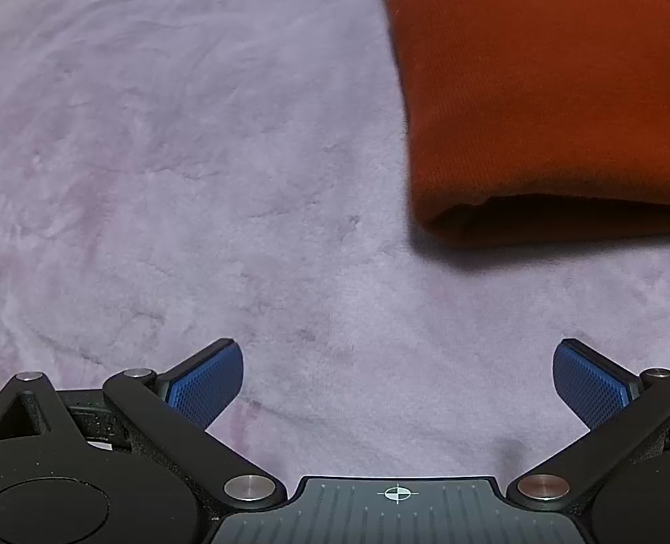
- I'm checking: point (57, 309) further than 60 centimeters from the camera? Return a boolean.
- false
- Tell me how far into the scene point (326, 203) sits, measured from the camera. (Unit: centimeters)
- 27.2 centimeters from the camera.
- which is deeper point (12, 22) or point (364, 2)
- I think point (12, 22).
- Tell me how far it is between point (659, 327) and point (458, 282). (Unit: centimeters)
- Just about 10.6 centimeters.
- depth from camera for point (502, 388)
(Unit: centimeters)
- 21.5 centimeters.
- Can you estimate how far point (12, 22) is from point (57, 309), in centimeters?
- They're about 43.0 centimeters apart.
